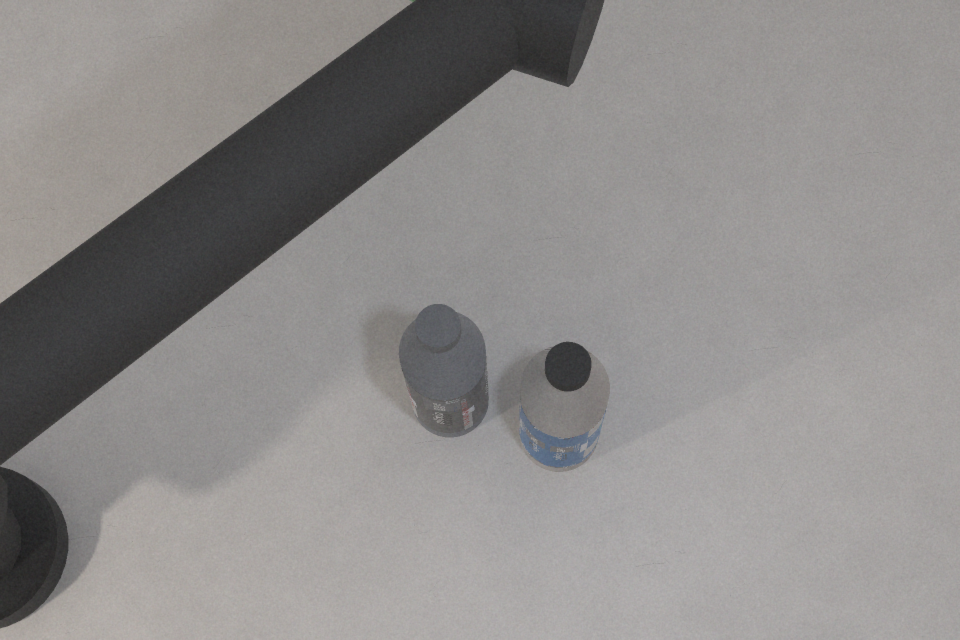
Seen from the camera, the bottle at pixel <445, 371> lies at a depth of 908 millimeters.
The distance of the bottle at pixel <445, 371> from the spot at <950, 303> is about 435 millimeters.
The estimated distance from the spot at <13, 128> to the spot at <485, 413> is 474 millimeters.
